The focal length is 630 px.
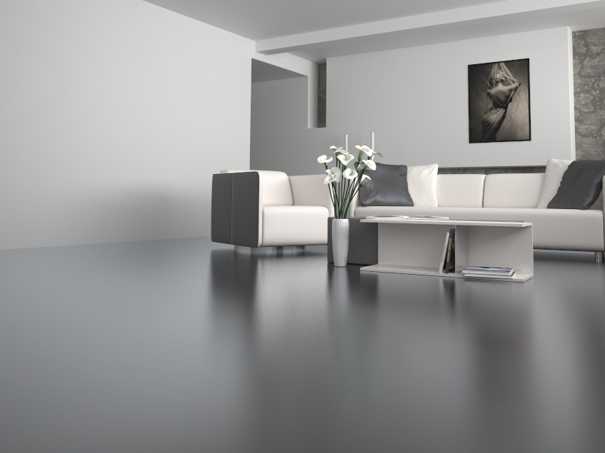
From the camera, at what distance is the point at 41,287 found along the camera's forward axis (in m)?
3.04

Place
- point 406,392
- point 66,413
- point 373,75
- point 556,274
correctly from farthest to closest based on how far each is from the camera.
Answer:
point 373,75 → point 556,274 → point 406,392 → point 66,413

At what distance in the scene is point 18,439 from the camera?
3.84 feet

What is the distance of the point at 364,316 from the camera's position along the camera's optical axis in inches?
95.5

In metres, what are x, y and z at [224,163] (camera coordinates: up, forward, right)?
(0.76, 7.55, -0.94)

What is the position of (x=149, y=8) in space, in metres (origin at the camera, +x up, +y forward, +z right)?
(2.30, 6.38, -1.62)

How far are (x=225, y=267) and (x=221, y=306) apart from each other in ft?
4.72

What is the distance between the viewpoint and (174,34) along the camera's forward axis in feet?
22.0

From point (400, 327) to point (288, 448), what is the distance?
1.14 meters

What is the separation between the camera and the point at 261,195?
502cm

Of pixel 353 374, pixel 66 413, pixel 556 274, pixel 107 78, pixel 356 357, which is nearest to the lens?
pixel 66 413

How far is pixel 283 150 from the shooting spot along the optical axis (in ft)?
30.7

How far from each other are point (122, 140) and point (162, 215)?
0.95 metres

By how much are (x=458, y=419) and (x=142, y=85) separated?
571 centimetres

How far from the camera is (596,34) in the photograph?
730 centimetres

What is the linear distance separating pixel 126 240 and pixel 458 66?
15.2ft

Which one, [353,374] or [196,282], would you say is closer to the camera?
[353,374]

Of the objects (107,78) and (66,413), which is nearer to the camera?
(66,413)

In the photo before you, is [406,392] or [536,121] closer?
[406,392]

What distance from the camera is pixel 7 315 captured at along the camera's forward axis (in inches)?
91.8

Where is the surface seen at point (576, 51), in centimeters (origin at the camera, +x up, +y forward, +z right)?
(210, 742, 330)

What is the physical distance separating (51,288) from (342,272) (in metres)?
1.67

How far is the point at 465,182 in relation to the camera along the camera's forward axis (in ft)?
20.0
